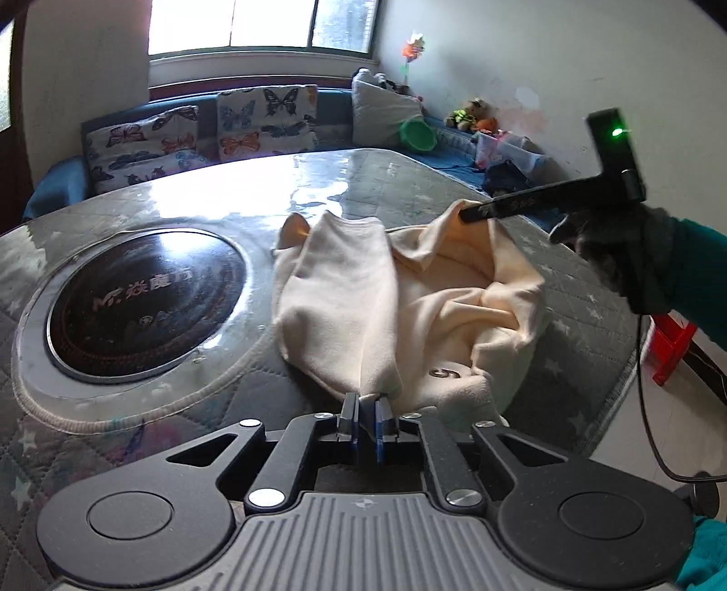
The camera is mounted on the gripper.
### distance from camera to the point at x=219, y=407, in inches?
Looks like 8.1 inches.

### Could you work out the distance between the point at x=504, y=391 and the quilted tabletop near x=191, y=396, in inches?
Roughly 8.0 inches.

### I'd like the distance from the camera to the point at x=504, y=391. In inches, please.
It's about 7.3 inches away.

